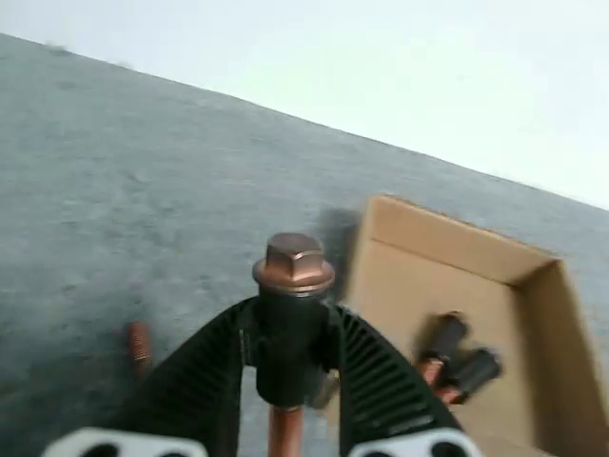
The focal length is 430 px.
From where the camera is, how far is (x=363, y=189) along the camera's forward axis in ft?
1.29

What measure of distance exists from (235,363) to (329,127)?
1.299 ft

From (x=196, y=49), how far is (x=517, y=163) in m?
0.36

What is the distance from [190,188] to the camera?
32.7cm

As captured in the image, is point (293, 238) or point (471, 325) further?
point (471, 325)

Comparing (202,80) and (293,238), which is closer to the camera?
(293,238)

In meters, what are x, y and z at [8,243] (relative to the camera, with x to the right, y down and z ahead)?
(-0.177, 0.008, 0.247)

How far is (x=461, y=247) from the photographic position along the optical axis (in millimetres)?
327

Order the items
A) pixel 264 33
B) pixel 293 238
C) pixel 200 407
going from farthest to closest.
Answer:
1. pixel 264 33
2. pixel 293 238
3. pixel 200 407

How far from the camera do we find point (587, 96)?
1.423 ft

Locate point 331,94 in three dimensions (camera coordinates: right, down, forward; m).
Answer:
(0.017, -0.140, 0.447)

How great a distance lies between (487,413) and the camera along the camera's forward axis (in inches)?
9.90

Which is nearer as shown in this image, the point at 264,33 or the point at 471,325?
the point at 471,325

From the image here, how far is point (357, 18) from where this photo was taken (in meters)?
0.40

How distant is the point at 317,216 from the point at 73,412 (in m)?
0.21

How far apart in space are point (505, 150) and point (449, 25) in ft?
0.50

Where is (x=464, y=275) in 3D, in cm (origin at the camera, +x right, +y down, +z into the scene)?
(11.6, 3.6, 33.5)

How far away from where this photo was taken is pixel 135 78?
0.43 m

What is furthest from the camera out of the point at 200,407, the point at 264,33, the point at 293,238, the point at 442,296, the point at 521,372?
the point at 264,33

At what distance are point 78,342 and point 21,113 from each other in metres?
0.22

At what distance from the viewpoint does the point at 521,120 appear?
453mm

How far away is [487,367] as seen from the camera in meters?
0.25

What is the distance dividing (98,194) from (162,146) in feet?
0.26
